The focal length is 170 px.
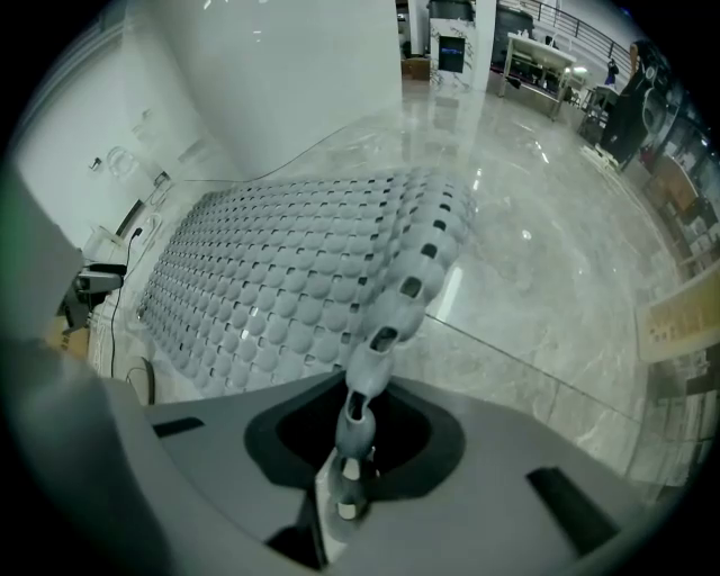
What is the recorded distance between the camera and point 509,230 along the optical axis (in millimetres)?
166

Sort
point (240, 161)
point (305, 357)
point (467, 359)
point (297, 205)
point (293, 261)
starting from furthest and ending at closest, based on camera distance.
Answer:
point (240, 161) → point (297, 205) → point (293, 261) → point (305, 357) → point (467, 359)

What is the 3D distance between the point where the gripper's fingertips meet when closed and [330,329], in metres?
0.051

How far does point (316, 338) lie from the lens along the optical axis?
14.7 cm

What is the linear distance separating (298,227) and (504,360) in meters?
0.269

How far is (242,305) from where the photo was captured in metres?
0.173

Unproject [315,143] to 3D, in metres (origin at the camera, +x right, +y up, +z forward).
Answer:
(-0.114, 0.363, 0.330)

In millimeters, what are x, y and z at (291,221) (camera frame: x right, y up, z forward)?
(-97, 98, 216)

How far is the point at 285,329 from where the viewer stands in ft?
0.509

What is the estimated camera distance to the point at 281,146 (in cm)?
27.4

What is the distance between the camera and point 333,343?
14.3 cm

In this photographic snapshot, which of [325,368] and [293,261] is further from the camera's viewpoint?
[293,261]

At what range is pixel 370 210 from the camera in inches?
7.90

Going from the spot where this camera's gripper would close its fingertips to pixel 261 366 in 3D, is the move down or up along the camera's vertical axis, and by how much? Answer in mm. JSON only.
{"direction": "down", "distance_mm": 20}

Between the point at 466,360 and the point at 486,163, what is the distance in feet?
1.143

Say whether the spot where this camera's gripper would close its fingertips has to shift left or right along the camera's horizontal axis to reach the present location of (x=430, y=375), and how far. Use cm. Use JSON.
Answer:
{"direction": "right", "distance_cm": 6.2}

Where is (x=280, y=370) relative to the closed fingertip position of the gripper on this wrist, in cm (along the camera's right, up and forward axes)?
(-6.8, -2.1, 3.3)

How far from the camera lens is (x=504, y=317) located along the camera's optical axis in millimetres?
129

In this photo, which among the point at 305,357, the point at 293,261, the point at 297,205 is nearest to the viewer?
the point at 305,357

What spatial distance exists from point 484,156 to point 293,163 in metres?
0.400

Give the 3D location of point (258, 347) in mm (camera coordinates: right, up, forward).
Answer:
(-105, -57, 151)

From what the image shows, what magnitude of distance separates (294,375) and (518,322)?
0.214 meters

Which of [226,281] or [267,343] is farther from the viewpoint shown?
[226,281]

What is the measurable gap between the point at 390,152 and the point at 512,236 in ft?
0.845

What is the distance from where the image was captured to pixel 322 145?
0.322 m

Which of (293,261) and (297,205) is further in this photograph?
(297,205)

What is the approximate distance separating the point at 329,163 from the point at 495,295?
13.42 inches
